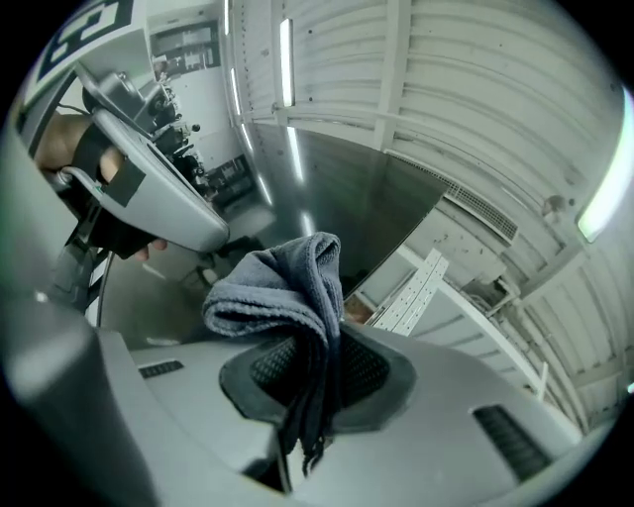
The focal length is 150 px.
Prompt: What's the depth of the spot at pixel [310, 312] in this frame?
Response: About 7.9 centimeters

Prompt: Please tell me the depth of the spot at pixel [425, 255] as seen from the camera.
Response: About 120.9 centimeters

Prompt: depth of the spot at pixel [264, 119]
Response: About 267.5 centimeters

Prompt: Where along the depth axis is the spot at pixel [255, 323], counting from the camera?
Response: About 7.2 centimeters

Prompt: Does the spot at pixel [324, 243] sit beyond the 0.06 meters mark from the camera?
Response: Yep

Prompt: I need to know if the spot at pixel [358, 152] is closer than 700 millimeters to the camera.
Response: Yep

